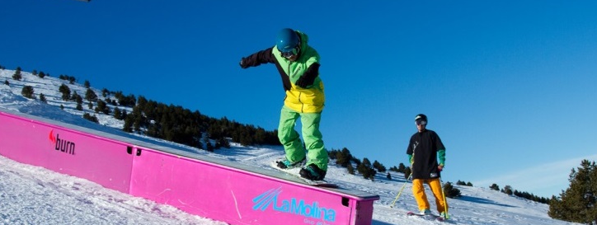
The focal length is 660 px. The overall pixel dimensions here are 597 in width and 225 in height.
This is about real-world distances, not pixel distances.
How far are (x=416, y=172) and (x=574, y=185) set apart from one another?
1354 centimetres

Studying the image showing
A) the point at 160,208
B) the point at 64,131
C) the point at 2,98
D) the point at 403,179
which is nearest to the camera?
the point at 160,208

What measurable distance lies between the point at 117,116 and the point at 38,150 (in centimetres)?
1356

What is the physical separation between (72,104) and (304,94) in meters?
17.1

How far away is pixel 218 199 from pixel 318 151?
111 centimetres

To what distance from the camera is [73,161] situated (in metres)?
7.81

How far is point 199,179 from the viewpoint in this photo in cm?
668

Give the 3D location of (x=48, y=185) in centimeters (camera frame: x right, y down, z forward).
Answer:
(-268, 79, 692)

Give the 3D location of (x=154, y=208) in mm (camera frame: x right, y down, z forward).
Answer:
(-1462, 981, 6631)

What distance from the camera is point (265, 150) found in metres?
19.9

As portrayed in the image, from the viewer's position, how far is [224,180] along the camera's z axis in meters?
6.46

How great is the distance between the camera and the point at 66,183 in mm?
7319

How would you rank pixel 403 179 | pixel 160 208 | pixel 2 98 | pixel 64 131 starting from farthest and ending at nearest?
pixel 403 179 > pixel 2 98 > pixel 64 131 > pixel 160 208

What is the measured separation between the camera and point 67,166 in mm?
7863

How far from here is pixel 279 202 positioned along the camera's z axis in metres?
6.01

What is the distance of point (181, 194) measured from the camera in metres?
6.79

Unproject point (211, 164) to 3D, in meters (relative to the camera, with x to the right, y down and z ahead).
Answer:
(-0.88, 0.52, 6.62)

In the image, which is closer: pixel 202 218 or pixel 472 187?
pixel 202 218

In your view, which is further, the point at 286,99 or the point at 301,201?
the point at 286,99

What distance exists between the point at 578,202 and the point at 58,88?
1855 cm

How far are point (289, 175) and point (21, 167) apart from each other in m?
3.68

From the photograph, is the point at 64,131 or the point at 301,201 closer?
the point at 301,201

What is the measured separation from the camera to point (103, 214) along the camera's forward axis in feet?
19.0
